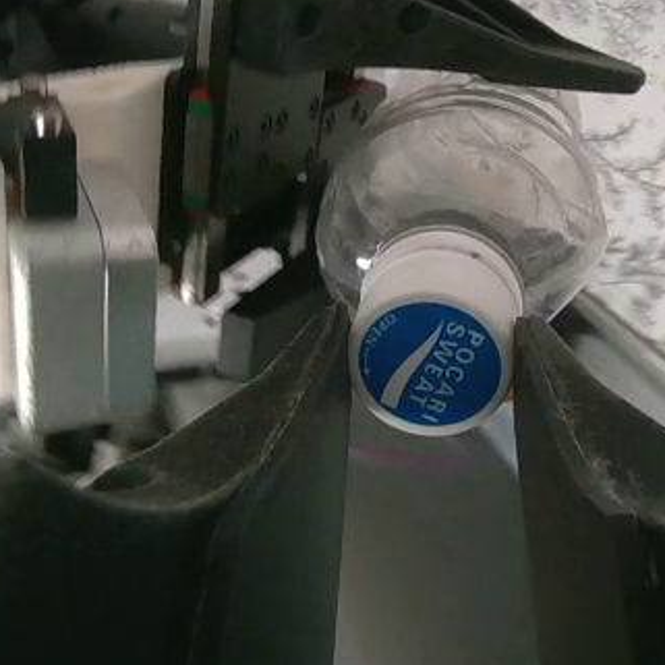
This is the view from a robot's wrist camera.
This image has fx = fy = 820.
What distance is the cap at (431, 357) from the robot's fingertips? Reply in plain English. That's about 1.3 centimeters.
